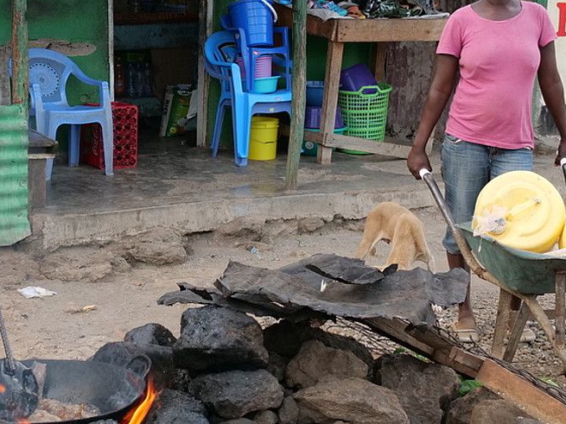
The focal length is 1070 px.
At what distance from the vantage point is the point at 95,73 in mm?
9411

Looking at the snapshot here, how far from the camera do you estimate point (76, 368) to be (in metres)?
3.84

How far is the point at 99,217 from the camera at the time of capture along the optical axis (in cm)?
750

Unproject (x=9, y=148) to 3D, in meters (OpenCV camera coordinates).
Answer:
(-1.87, -0.43, 7.14)

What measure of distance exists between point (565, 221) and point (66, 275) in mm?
3461

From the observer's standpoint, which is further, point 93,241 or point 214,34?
point 214,34

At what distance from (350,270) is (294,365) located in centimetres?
46

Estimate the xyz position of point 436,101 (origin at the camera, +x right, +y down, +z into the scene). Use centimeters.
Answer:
(78, -57, 557)

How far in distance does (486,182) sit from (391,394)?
6.26 feet

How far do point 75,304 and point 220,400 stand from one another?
114 inches

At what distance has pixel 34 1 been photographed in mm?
8970

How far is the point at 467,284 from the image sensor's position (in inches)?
171

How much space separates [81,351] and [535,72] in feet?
8.96

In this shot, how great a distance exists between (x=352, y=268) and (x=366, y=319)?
41 centimetres

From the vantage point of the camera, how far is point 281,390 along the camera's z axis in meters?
3.93

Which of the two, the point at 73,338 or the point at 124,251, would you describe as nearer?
the point at 73,338

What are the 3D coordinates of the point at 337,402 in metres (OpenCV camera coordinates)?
(0.19, 0.68, 3.88)

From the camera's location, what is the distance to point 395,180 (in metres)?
9.15

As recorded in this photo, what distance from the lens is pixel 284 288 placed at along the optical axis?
164 inches

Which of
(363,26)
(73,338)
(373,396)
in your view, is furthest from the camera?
(363,26)

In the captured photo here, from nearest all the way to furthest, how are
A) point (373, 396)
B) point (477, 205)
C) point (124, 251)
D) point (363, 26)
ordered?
1. point (373, 396)
2. point (477, 205)
3. point (124, 251)
4. point (363, 26)

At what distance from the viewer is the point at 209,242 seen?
8.02 metres

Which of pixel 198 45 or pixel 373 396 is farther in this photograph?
pixel 198 45
